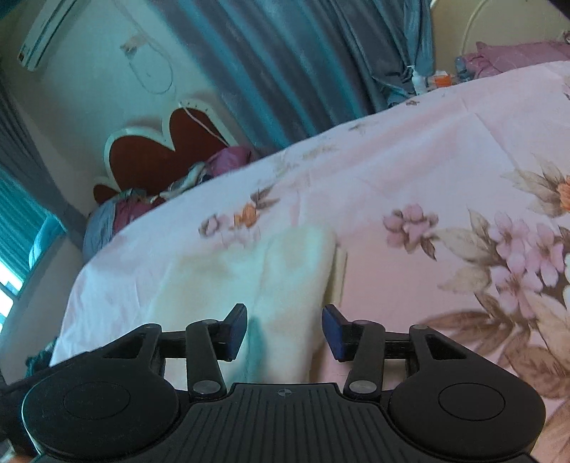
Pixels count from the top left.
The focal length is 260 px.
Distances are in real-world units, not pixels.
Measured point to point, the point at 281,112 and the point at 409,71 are 73.2 centimetres apart.
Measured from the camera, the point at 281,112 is 130.3 centimetres away.
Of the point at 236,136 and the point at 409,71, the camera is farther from the point at 236,136.
